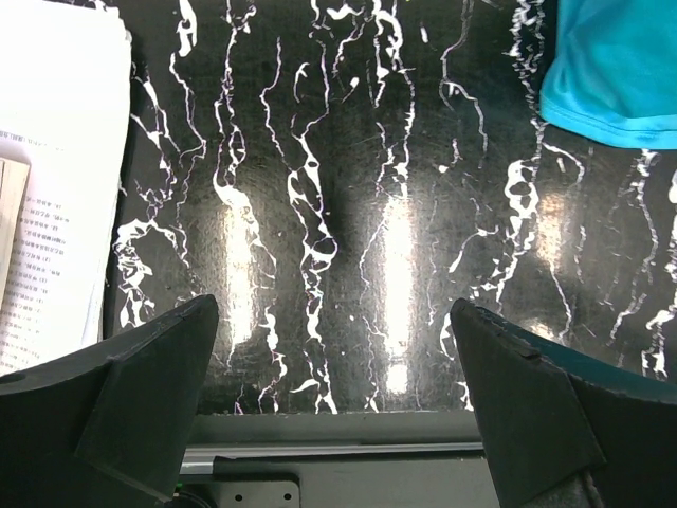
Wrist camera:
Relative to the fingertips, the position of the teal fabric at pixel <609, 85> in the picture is higher.
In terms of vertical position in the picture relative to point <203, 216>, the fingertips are further down.
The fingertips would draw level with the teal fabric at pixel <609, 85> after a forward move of 16.5 centimetres.
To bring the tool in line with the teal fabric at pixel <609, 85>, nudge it right.
